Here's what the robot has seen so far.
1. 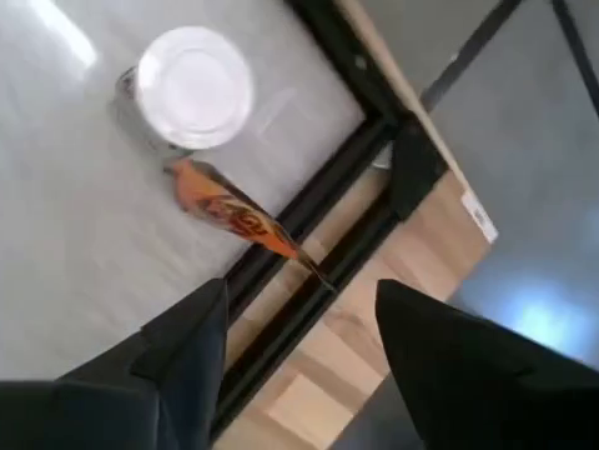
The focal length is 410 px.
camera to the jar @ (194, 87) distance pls 15.0 centimeters
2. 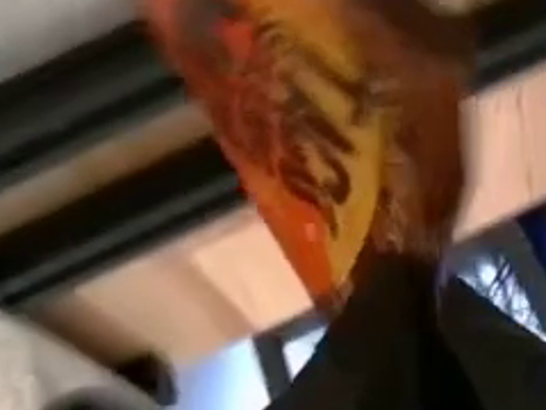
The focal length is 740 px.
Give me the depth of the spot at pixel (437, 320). 8.4 centimeters
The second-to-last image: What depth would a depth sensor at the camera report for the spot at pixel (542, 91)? 144.5 centimeters
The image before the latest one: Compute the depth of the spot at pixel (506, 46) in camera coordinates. 132.8 centimeters
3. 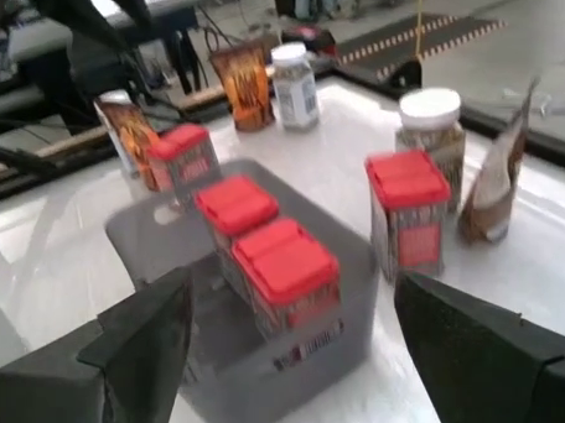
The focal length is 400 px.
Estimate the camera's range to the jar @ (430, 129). 32.7 centimeters
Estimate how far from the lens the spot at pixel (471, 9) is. 406.6 centimeters
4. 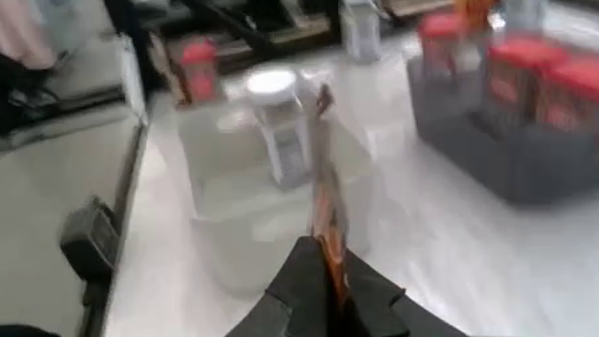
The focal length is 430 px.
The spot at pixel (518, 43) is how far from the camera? 42.7 centimeters
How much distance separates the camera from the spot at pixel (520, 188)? 36.0 centimeters
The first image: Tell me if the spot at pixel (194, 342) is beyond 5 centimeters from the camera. Yes
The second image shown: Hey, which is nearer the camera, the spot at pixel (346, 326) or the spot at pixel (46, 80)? The spot at pixel (346, 326)
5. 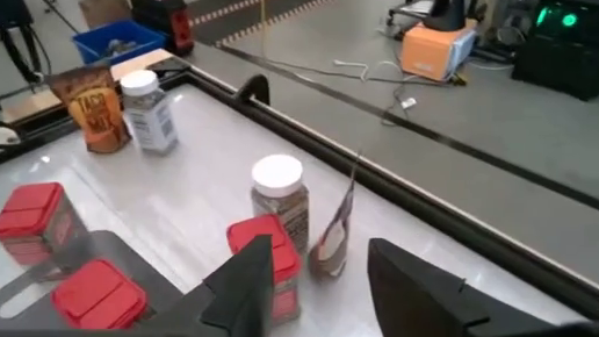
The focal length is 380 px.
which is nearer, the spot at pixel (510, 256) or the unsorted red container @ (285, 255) The unsorted red container @ (285, 255)
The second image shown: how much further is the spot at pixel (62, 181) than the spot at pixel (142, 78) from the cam 3.3 centimeters
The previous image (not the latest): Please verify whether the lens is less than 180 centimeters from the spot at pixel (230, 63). Yes
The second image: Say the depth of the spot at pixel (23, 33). 20.4 centimeters
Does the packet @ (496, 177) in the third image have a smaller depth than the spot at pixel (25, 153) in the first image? No
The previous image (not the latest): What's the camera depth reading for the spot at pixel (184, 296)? 33.7 centimeters
